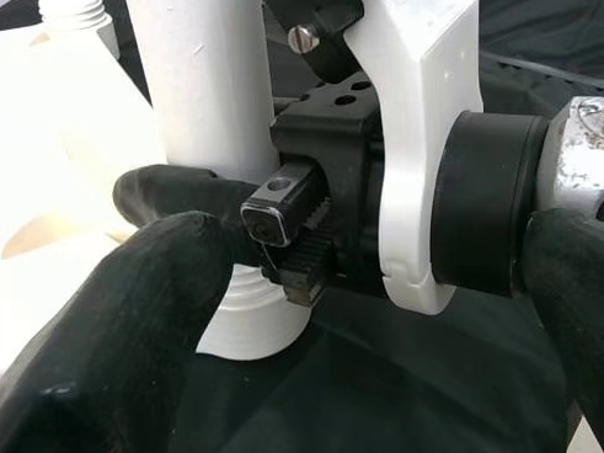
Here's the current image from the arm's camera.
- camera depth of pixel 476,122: 118mm.
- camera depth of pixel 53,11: 382mm.
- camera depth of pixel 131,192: 169mm.
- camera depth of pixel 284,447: 195mm.
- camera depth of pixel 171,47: 139mm.
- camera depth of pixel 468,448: 190mm.
